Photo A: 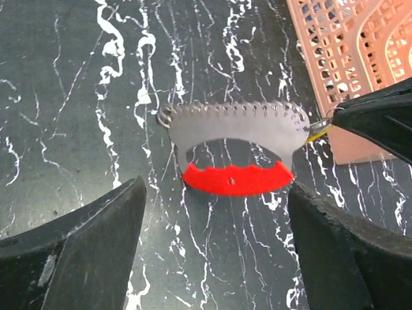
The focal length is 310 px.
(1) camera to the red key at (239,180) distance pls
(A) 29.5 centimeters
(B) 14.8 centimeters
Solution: (A) 29.5 centimeters
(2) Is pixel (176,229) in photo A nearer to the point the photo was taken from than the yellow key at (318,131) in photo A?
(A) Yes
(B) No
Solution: (B) No
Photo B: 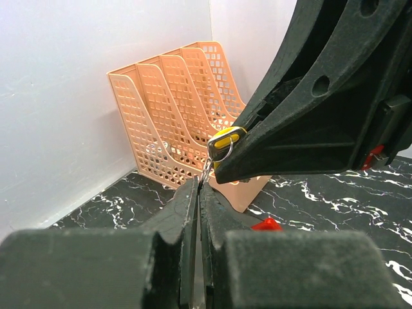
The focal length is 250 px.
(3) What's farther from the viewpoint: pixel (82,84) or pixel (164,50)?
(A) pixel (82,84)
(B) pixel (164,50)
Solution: (B) pixel (164,50)
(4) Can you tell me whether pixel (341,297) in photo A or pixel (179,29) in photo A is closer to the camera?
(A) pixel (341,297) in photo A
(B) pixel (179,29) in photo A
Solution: (A) pixel (341,297) in photo A
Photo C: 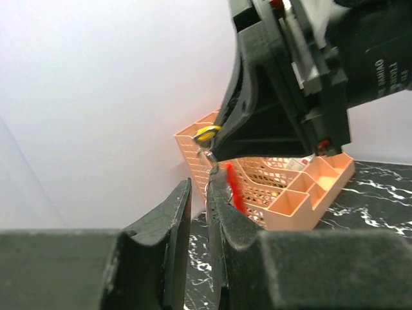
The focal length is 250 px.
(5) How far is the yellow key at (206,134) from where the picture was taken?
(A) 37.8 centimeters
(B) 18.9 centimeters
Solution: (B) 18.9 centimeters
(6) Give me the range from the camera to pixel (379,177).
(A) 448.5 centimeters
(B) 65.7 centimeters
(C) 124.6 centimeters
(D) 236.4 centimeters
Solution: (B) 65.7 centimeters
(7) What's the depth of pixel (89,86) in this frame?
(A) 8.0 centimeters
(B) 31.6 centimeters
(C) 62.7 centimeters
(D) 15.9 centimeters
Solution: (C) 62.7 centimeters
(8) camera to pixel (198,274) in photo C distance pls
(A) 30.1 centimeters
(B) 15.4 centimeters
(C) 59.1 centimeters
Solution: (C) 59.1 centimeters
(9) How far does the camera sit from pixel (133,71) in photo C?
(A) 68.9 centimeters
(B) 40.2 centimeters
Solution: (A) 68.9 centimeters
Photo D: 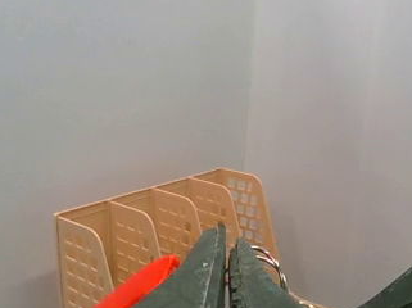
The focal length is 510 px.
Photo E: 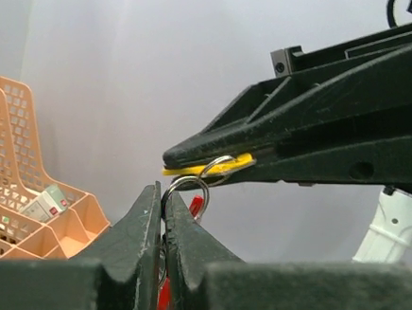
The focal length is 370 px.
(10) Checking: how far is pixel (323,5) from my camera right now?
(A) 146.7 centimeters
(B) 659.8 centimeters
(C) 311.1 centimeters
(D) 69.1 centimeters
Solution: (D) 69.1 centimeters
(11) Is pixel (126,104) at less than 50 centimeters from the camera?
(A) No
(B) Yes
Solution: (A) No
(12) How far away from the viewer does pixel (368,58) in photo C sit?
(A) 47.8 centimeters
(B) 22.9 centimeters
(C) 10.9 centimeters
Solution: (C) 10.9 centimeters
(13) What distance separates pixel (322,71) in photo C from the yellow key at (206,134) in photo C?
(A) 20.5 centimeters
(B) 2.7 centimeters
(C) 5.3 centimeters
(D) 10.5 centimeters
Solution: (D) 10.5 centimeters
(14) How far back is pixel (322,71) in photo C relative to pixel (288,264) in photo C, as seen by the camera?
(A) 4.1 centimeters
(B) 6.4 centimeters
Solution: (B) 6.4 centimeters
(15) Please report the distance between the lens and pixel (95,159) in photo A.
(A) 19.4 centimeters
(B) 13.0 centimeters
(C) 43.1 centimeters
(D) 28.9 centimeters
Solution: (D) 28.9 centimeters
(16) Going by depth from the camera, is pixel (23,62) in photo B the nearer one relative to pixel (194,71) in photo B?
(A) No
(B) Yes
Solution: (B) Yes
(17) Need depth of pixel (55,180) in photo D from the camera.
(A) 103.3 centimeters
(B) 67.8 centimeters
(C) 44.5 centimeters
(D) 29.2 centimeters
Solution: (B) 67.8 centimeters
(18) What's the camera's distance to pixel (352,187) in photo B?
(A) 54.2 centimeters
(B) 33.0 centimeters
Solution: (A) 54.2 centimeters
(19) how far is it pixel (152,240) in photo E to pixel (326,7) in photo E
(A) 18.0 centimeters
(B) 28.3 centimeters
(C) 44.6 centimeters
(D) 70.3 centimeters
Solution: (D) 70.3 centimeters
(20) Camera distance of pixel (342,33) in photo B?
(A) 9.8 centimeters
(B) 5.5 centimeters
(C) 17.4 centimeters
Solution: (A) 9.8 centimeters
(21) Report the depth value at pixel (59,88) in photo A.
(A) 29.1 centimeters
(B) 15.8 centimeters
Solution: (A) 29.1 centimeters
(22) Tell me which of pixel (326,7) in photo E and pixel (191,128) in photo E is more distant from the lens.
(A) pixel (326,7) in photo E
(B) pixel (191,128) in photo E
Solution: (B) pixel (191,128) in photo E
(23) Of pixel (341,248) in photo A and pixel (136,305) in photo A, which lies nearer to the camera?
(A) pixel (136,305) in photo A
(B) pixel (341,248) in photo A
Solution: (B) pixel (341,248) in photo A
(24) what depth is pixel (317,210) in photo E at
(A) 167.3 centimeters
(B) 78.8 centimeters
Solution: (B) 78.8 centimeters
